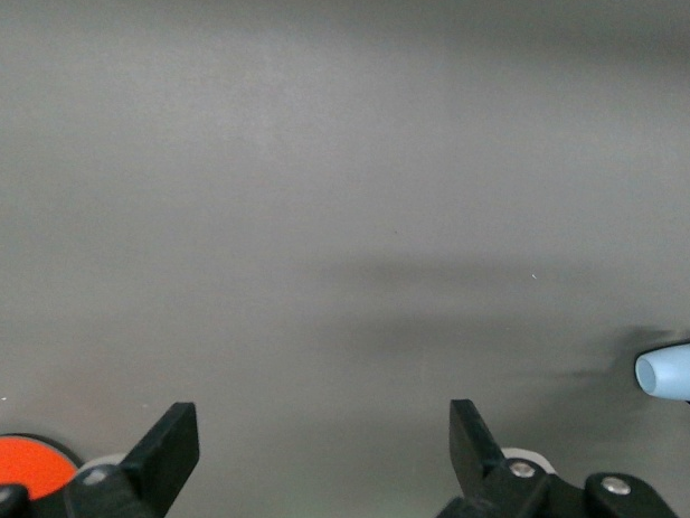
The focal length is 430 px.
Q1. Depth estimate for the cup seen at (672, 374), please. (Unit: cm) Roughly is fine. Leave out the unit.
A1. 54

Q2. Find the distance between pixel (196, 278) and the camera. (Unit: cm) Roughly is fine. Leave out the unit.
A2. 55

Q3. camera to pixel (131, 96) distance pls
(Unit: cm) Roughly is fine. Leave out the unit.
A3. 50

Q4. camera to pixel (560, 460) distance pls
(Unit: cm) Roughly is fine. Leave out the unit.
A4. 62

Q5. From the camera, how far is pixel (318, 325) in cm? Roughly is fine. Leave out the unit.
A5. 56

